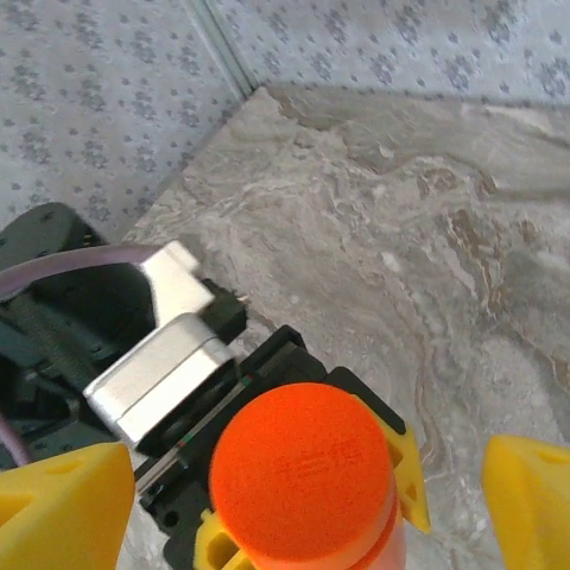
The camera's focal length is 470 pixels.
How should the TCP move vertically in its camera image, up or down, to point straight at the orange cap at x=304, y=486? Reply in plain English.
To line up on the orange cap at x=304, y=486, the camera view shows the gripper should go down.

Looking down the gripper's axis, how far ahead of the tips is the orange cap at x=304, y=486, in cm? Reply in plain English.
The approach depth from the fingertips to the orange cap at x=304, y=486 is about 1.6 cm.

